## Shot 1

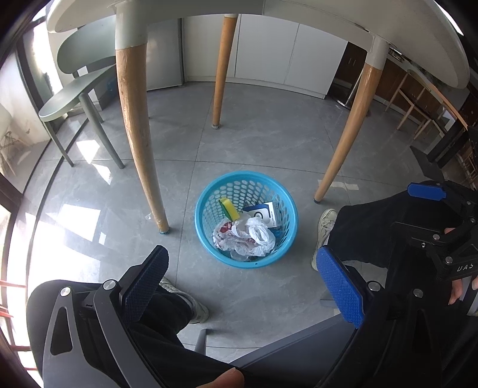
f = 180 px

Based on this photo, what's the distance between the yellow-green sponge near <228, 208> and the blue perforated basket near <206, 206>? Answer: roughly 6.2 cm
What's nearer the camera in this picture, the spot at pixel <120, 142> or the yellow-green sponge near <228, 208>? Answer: the yellow-green sponge near <228, 208>
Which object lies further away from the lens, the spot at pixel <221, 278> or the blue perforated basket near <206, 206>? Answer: the spot at pixel <221, 278>
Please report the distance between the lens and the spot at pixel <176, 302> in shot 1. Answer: roughly 36.5 cm
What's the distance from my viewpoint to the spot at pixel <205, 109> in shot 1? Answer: roughly 104.4 cm
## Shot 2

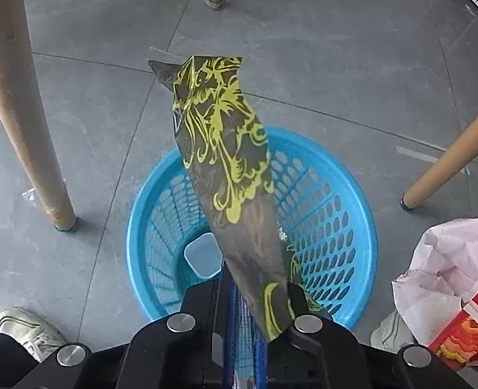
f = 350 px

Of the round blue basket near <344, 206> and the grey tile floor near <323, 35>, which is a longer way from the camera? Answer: the grey tile floor
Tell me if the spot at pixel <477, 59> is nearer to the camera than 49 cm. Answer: no
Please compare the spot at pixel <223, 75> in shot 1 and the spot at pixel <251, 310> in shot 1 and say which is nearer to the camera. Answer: the spot at pixel <251, 310> in shot 1
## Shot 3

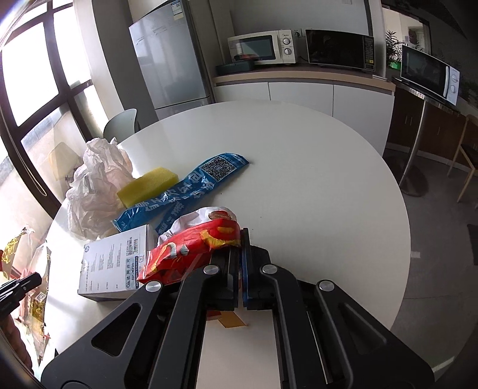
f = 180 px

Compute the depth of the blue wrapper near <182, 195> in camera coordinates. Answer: roughly 23.5 cm
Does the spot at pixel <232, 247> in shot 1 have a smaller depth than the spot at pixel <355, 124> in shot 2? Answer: yes
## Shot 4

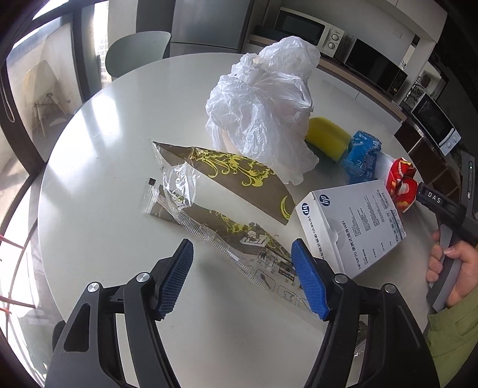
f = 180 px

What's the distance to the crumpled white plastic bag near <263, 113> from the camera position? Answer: roughly 11.9 cm
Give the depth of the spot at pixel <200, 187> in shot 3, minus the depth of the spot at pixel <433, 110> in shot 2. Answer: -54.0 cm
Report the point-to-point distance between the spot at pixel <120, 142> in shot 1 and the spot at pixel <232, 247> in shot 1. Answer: roughly 87.8 cm
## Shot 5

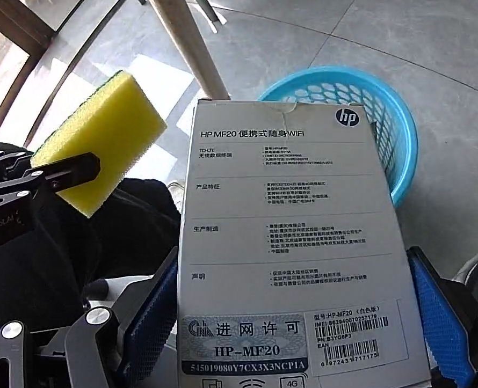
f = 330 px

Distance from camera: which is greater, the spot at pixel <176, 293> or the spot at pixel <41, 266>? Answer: the spot at pixel <41, 266>
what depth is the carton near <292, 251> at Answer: roughly 10.2 cm
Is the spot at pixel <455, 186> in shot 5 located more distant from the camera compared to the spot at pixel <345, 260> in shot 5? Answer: yes
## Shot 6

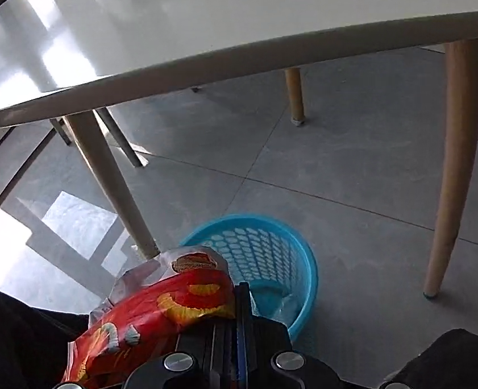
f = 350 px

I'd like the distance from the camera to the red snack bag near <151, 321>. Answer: roughly 9.6 cm
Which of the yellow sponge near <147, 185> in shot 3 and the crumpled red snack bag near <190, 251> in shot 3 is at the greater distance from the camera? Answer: the yellow sponge
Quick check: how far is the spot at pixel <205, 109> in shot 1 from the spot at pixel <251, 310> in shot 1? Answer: roughly 110.4 cm
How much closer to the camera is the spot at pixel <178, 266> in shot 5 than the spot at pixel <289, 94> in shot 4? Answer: 3.0 cm
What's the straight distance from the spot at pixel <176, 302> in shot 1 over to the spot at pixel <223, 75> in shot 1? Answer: roughly 81.1 cm
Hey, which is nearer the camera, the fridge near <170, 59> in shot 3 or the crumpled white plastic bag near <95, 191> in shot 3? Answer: the crumpled white plastic bag
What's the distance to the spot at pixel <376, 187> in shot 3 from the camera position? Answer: roughly 20.3 cm
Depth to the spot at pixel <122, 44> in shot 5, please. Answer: roughly 110.8 cm
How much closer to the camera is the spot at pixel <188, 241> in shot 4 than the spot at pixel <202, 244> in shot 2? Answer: 42.6 cm
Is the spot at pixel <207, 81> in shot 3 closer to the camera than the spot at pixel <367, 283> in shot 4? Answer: no
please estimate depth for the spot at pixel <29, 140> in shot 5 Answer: roughly 120.1 cm
